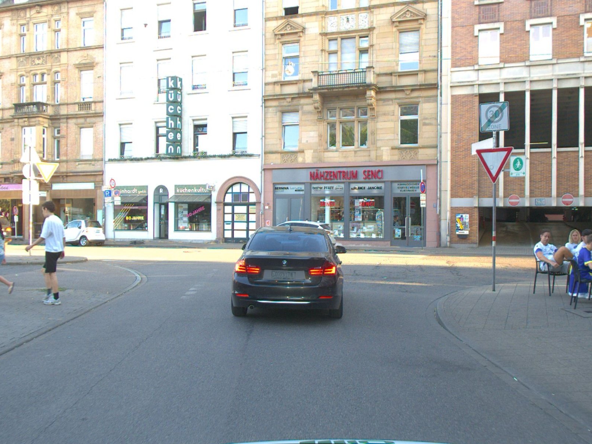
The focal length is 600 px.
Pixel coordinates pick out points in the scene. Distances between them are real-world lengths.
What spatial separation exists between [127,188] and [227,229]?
25.5 ft

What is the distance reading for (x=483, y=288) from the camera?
1336cm

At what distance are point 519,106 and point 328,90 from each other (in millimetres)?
12094

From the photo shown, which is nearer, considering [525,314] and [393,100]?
[525,314]

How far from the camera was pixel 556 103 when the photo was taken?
100 ft

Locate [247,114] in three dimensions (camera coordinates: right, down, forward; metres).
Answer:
(-3.00, -6.37, 37.10)

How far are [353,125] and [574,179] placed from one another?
15147mm

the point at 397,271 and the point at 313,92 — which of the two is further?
the point at 313,92

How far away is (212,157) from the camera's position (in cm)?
3783

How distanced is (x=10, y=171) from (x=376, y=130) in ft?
88.6

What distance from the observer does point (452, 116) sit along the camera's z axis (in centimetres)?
3254

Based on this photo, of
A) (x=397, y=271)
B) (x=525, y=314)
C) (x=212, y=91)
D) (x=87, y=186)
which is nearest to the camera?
(x=525, y=314)

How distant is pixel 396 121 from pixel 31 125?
2549 centimetres

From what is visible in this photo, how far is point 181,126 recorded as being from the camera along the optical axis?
38132 mm

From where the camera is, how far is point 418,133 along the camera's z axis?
33336mm

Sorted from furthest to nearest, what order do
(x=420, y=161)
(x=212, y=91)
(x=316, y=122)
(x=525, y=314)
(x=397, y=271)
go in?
1. (x=212, y=91)
2. (x=316, y=122)
3. (x=420, y=161)
4. (x=397, y=271)
5. (x=525, y=314)

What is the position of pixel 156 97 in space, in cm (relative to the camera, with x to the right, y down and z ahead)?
(-914, -780, 3950)

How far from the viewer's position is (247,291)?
8.74 metres

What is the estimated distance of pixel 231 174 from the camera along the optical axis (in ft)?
123

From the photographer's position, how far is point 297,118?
3610 cm

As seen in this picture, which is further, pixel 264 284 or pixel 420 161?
pixel 420 161

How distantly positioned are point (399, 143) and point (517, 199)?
7.09m

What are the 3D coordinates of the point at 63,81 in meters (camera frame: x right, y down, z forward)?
(-16.27, -9.38, 42.24)
